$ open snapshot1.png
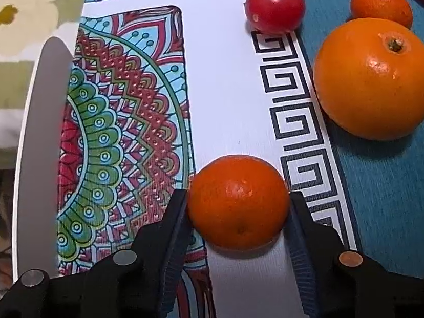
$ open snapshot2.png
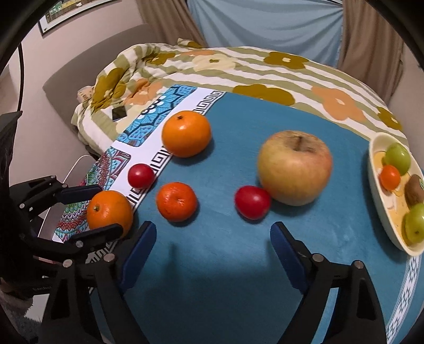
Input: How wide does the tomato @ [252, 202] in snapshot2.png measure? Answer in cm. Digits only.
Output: 3.5
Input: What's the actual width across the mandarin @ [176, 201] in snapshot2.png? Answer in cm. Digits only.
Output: 3.8
